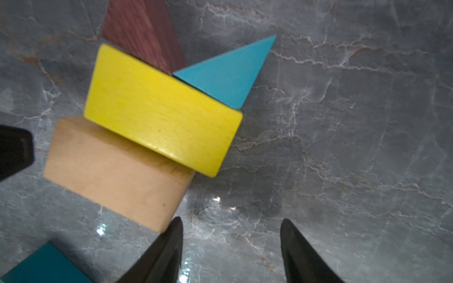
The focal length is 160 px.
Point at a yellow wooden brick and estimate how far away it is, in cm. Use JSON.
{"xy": [144, 104], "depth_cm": 6.3}
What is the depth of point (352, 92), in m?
0.089
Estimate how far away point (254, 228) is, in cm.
10.8
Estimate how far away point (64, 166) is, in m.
0.070
